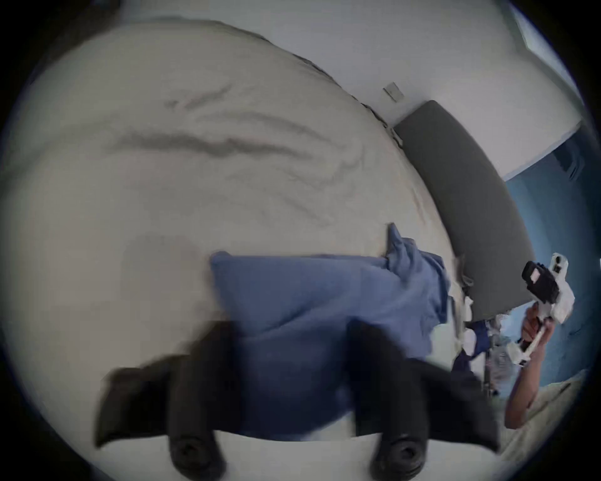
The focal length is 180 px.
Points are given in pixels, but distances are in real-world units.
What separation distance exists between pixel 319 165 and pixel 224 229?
15.5 cm

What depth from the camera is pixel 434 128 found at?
0.844m

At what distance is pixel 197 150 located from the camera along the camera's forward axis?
0.385 ft

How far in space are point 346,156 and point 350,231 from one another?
0.541 ft

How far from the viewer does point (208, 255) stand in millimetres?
105

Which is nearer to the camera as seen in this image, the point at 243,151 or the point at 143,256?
the point at 143,256

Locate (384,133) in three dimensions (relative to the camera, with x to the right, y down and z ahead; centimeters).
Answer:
(47.8, -61.3, 82.3)

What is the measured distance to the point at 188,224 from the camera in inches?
3.98

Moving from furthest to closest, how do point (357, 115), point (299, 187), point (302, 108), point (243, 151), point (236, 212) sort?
point (357, 115) → point (302, 108) → point (299, 187) → point (243, 151) → point (236, 212)

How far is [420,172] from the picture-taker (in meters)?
0.955

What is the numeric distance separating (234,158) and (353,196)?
16.7cm

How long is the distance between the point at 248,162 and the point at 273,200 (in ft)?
0.143

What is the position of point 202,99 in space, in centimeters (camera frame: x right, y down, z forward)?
(-11.1, -16.1, 13.9)

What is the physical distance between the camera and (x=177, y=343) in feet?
0.245

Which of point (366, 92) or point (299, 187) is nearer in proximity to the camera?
point (299, 187)

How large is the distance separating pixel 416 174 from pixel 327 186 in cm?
108.4

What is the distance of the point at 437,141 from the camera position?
0.835 m

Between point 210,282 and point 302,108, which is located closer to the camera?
point 210,282

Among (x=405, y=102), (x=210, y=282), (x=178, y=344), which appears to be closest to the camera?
(x=178, y=344)

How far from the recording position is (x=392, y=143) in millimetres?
824

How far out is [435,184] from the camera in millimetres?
864

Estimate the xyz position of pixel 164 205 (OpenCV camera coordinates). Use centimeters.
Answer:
(-8.9, -2.3, 9.2)

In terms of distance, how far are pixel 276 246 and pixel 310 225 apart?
0.147 feet
